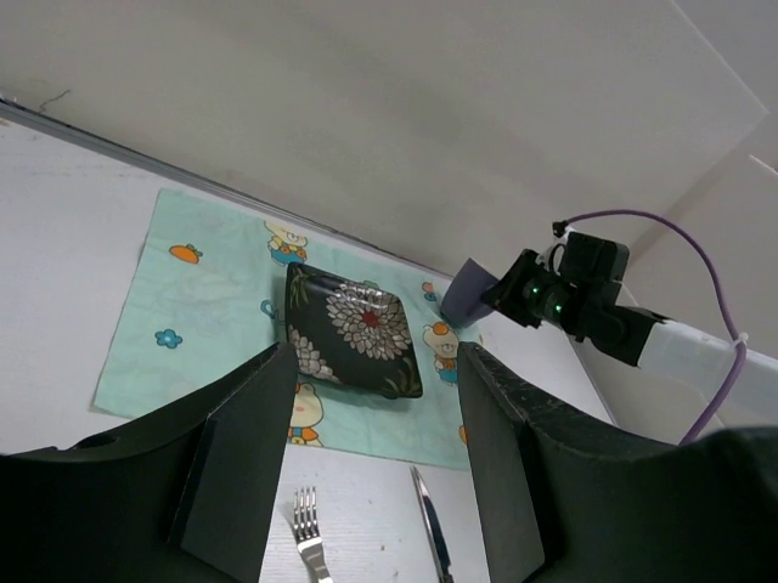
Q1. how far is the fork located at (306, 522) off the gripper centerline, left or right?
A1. About 7.6 cm left.

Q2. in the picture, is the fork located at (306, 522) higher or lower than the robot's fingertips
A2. The fork located at (306, 522) is lower in the picture.

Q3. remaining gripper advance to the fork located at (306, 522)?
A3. Something like 3.6 cm.

